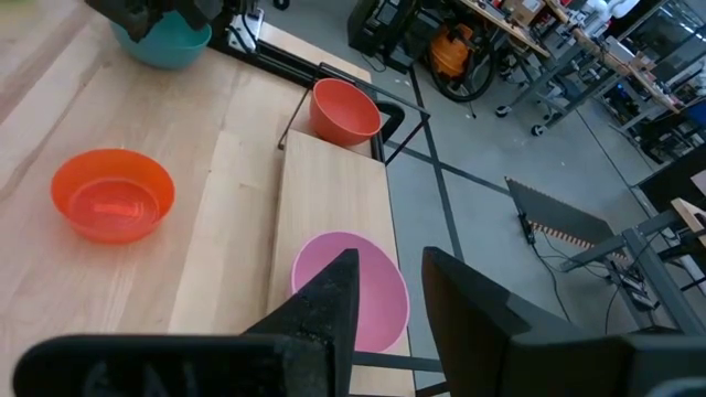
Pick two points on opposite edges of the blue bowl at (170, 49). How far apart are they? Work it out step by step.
Physical size: about 13.9 cm
Edge pixels: (126, 50), (210, 33)
Size in pixels = sqrt((210 - 126)^2 + (50 - 33)^2) = 86 px
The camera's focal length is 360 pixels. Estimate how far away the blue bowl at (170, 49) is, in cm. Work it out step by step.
Distance = focal length * physical size / size in pixels = 360 * 13.9 / 86 = 58.2 cm
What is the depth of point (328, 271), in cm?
8.7
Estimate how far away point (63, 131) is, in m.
0.453
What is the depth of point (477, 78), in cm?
353.4
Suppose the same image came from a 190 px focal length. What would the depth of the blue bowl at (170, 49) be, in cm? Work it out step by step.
Distance = focal length * physical size / size in pixels = 190 * 13.9 / 86 = 30.7 cm
